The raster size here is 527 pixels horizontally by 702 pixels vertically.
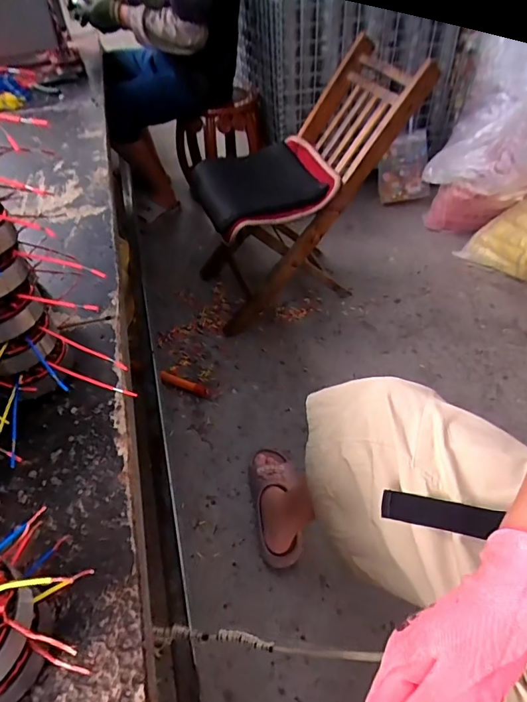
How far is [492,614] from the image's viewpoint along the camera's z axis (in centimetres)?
25.3

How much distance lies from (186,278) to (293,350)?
47.7cm

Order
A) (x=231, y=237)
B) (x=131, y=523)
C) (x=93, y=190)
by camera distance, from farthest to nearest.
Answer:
1. (x=231, y=237)
2. (x=93, y=190)
3. (x=131, y=523)

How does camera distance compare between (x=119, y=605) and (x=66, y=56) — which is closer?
(x=119, y=605)

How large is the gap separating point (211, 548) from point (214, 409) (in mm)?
345

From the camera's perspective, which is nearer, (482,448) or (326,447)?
(482,448)

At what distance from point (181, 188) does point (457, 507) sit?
1.72 meters

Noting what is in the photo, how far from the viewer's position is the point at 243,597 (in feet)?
2.80

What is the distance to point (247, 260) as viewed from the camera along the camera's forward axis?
4.958 feet

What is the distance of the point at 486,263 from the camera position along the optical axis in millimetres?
1401

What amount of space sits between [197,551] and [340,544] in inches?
13.09

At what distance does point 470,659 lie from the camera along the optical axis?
24.1cm

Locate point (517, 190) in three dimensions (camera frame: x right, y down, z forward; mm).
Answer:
(742, -471, 1323)

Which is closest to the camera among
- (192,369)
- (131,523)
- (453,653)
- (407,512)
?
(453,653)

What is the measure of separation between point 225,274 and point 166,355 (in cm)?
37.0

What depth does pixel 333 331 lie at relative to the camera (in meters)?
1.29

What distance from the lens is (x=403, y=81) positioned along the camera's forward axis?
1074 millimetres

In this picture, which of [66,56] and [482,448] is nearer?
[482,448]

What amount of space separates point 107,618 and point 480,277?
4.509 feet

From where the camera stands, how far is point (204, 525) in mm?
934

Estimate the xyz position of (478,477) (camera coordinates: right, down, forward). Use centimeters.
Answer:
(24.1, 14.2, 50.8)

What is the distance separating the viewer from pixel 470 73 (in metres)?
1.50

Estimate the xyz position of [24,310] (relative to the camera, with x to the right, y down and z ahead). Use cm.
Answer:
(-23.4, -4.0, 44.3)
